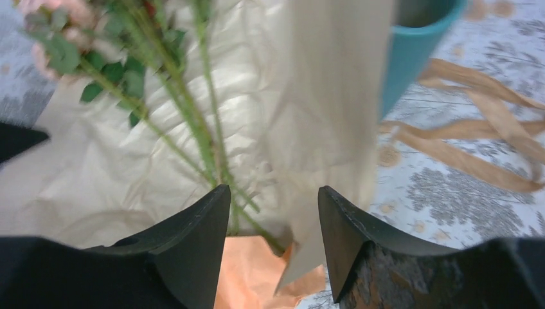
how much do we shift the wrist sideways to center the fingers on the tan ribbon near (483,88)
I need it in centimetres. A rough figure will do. 28 centimetres right.
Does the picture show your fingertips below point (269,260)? No.
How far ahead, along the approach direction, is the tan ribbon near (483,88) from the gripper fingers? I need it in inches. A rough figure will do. 9 inches.
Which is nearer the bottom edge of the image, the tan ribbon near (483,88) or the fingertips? The fingertips.
